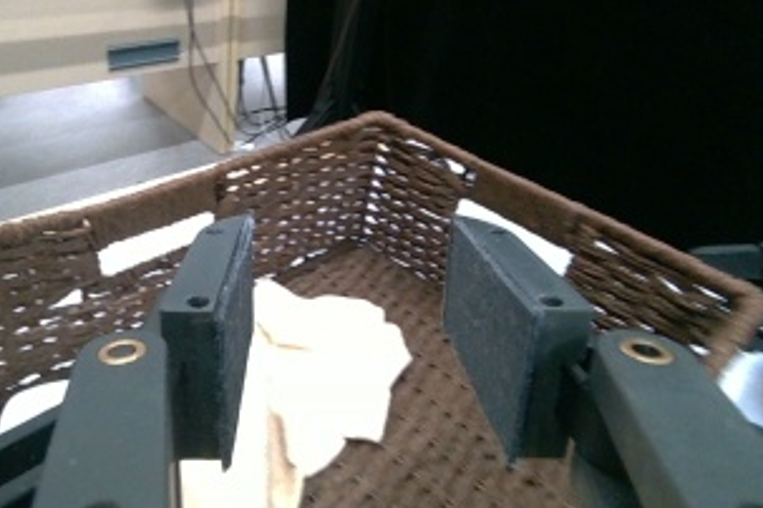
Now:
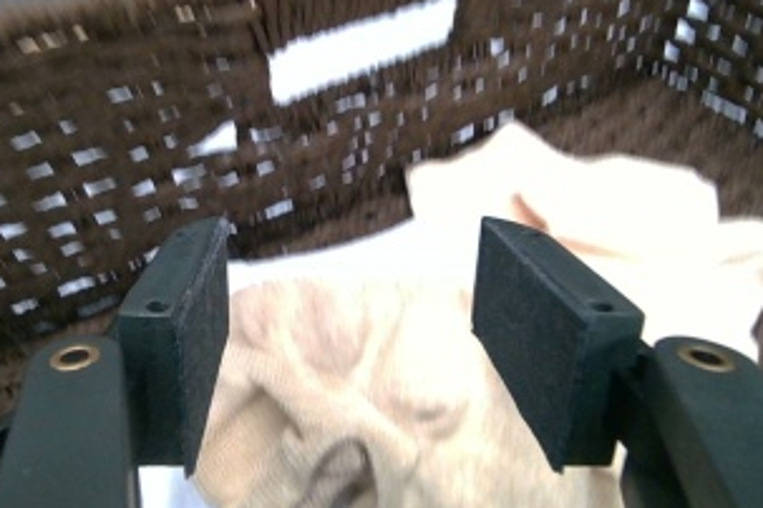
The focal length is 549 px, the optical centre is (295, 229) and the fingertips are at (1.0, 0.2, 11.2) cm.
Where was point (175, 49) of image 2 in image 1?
[43, 249]
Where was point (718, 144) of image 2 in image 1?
[396, 283]
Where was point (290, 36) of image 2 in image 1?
[110, 240]
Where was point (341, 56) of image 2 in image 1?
[143, 248]
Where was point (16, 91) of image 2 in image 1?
out of view
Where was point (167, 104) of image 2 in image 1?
[38, 280]
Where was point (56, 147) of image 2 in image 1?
out of view
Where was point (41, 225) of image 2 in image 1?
out of view
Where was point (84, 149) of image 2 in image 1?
out of view
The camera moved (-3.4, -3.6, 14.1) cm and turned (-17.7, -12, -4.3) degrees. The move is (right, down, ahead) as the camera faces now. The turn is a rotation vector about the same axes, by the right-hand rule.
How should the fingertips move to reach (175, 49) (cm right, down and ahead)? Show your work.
Same point in image 1: (43, 249)
Lens distortion: small, but the point shifts too little to triangulate reliably
Depth by eye: about 15.2 cm
Right of the camera = (x - centre x) * depth / focal length = (175 - 295) * 15.2 / 549 = -3.3 cm
Down from the camera = (y - centre y) * depth / focal length = (49 - 229) * 15.2 / 549 = -5.0 cm
From the fingertips = (right, down, depth) - fingertips = (-3.3, -5.0, 15.2) - (1.0, 0.2, 11.2) = (-4.3, -5.2, 4.0) cm
If I closed now, would that point be between the fingertips? no
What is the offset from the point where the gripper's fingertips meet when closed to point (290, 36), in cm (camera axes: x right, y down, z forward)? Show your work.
Same point in image 1: (110, 240)
Lens distortion: small
With the camera's turn undone = (110, 240) rotated by (17.7, 12, 4.3) degrees = (233, 59)
Shift in x = 233 - 290 = -57 px
Pixels from centre = 233 - 295 = -62 px
Depth = (focal length * move right - pixels from centre * move ahead) / shift = (549 * (-3.4) - (-62) * 14.1) / (-57) = (-1866.6 - (-874.2)) / (-57) = -992.4 / (-57) = 17.4 cm
Right of the camera = (x - centre x) * depth / focal length = (290 - 295) * 17.4 / 549 = -0.2 cm
Down from the camera = (y - centre y) * depth / focal length = (36 - 229) * 17.4 / 549 = -6.1 cm
From the fingertips = (right, down, depth) - fingertips = (-0.2, -6.1, 17.4) - (1.0, 0.2, 11.2) = (-1.2, -6.3, 6.2) cm
If I closed now, would that point be between the fingertips? no
